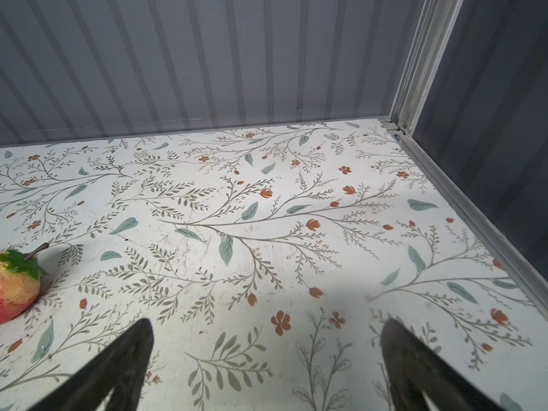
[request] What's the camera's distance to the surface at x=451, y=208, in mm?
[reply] 270 millimeters, roughly.
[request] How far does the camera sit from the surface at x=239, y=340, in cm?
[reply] It's about 18 centimeters away.
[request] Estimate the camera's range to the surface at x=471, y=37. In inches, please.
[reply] The camera is 12 inches from the surface at x=471, y=37.
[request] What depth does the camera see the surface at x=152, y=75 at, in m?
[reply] I'd estimate 0.39 meters.
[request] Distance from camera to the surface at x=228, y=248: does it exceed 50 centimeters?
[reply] no
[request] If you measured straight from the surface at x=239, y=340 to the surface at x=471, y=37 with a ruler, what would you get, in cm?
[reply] They're about 45 centimeters apart.
